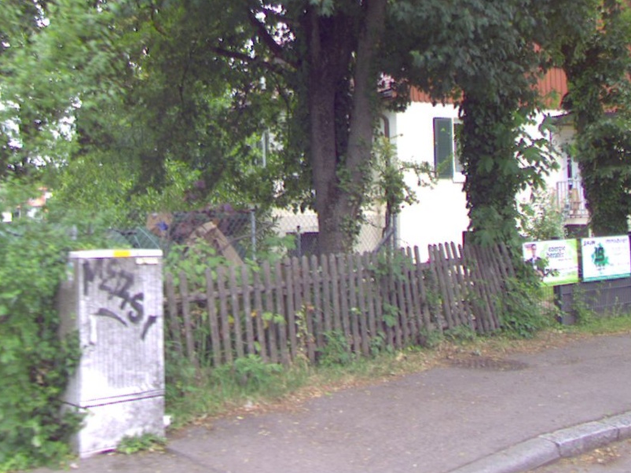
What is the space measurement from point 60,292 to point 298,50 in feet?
14.4

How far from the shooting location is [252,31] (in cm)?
775

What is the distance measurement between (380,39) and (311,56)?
77 centimetres

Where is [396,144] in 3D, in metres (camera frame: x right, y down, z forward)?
(1.90, -2.18, 19.77)

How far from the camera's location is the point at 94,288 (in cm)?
437

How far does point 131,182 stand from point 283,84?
2.31 metres

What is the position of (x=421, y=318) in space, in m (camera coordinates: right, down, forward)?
(0.95, 0.73, 7.74)

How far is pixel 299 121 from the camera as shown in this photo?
8.37 metres

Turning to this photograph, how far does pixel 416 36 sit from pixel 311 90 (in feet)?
3.69

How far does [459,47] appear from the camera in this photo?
7148 millimetres

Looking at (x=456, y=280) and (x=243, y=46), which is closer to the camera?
(x=456, y=280)

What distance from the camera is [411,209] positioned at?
65.1 ft

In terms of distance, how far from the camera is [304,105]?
8.43 metres

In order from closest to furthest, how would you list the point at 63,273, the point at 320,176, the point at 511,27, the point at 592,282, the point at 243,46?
1. the point at 63,273
2. the point at 511,27
3. the point at 320,176
4. the point at 592,282
5. the point at 243,46

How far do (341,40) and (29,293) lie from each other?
485 centimetres

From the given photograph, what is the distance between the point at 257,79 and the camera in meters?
11.2

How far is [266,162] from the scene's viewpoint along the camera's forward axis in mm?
11191

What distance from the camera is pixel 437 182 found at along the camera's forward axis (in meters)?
20.2

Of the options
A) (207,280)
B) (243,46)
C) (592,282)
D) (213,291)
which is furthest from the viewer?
(243,46)

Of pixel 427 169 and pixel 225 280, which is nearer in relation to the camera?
pixel 225 280

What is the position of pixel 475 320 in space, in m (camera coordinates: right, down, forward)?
(1.52, 0.79, 8.25)

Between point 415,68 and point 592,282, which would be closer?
point 415,68

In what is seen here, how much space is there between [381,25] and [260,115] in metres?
2.62
